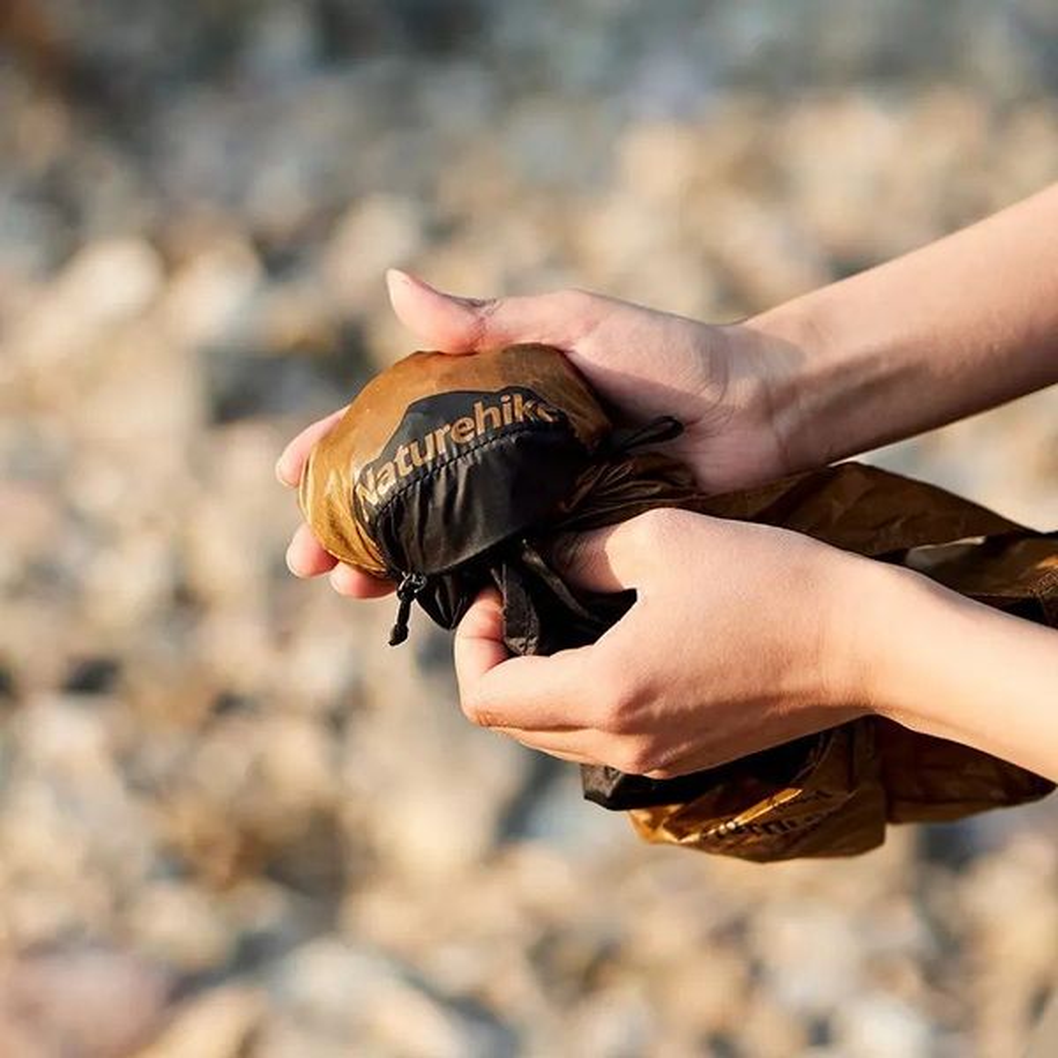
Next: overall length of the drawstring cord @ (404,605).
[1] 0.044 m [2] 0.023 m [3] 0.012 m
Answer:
2
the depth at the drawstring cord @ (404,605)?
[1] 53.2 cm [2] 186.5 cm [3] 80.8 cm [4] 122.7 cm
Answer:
3
